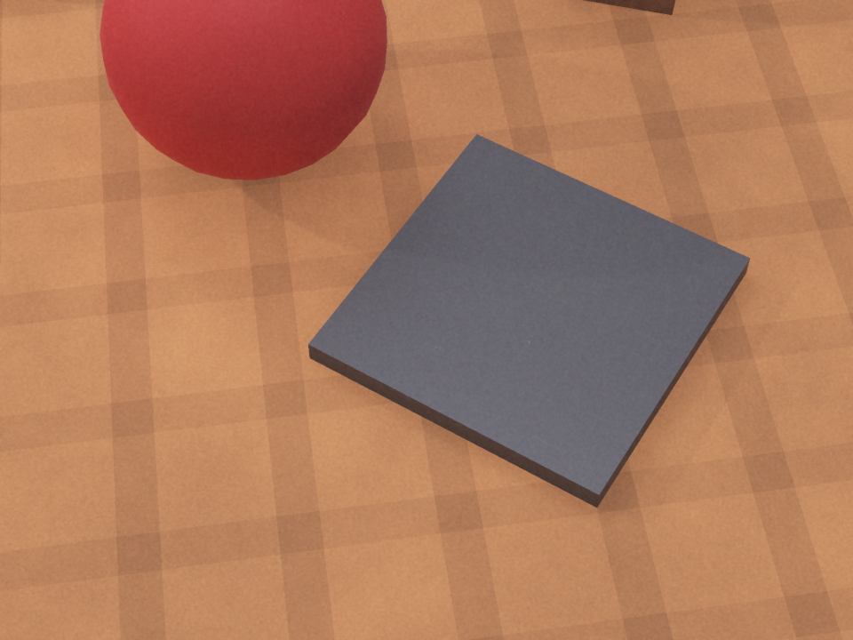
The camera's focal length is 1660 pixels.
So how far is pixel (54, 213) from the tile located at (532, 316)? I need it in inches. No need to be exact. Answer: 5 in
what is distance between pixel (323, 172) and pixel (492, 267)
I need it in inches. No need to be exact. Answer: 2 in
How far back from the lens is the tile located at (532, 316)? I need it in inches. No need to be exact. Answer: 17 in
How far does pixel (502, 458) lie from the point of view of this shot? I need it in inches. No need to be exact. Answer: 16 in
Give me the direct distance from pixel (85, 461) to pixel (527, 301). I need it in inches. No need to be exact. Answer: 5 in
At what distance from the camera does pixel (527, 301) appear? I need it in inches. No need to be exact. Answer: 17 in
